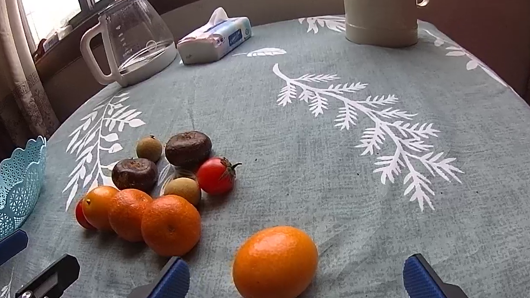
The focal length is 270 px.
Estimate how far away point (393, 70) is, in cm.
28.8
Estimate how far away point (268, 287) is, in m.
0.112
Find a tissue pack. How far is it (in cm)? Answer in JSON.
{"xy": [215, 39], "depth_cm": 39.4}
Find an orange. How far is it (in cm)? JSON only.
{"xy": [275, 266], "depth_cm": 11.4}
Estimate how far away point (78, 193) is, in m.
0.231
